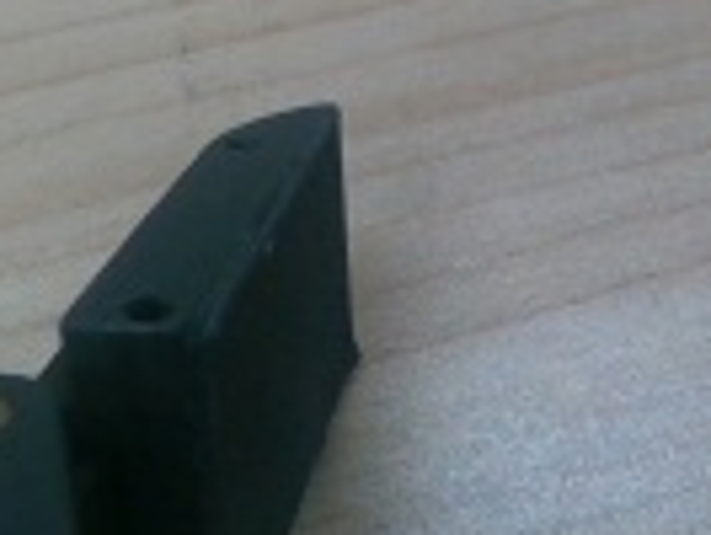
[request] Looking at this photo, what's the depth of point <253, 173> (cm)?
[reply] 8.7 cm
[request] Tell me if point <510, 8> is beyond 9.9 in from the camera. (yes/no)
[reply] no
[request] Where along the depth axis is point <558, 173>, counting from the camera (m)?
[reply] 0.119 m
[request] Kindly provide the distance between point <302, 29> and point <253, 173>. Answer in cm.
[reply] 4.8 cm
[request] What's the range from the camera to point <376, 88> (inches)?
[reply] 5.0 in
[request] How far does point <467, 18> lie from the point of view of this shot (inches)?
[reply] 5.0 in
